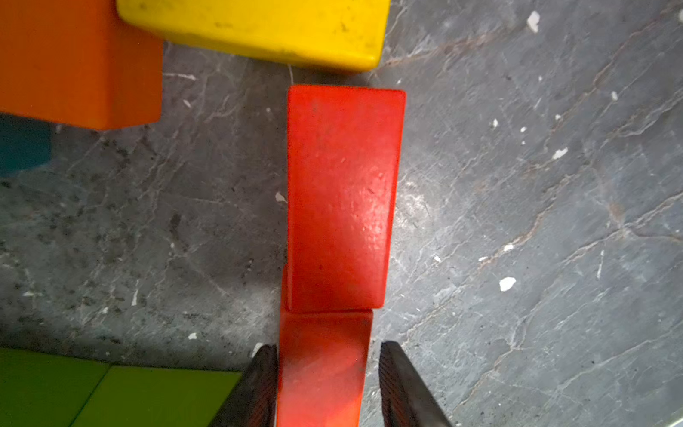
Estimate depth: the spot at [78, 114]. Use a full sentence.
The camera sees the spot at [78, 114] at a depth of 6.0 centimetres.

Check whether the distance from the camera to the spot at [601, 353] is below 7 centimetres. Answer yes or no.
no

Compute the depth difference, the spot at [203, 349] minus the orange block @ [47, 39]. Use a full sentence.
Relative to the camera, the spot at [203, 349] is deeper than the orange block @ [47, 39] by 6.5 centimetres.

From where this photo was taken, how far away is the spot at [239, 63]? Use a full sentence.
Measured from the camera, the spot at [239, 63] is 8.7 centimetres away.

From this vantage point, how far off is the spot at [433, 344]? Use a full sentence.
The scene depth at the spot at [433, 344] is 13.9 centimetres.

Give the 3D distance separating the spot at [433, 344] and the spot at [601, 353]. Use a full sentence.
The straight-line distance between the spot at [433, 344] and the spot at [601, 353] is 9.5 centimetres.

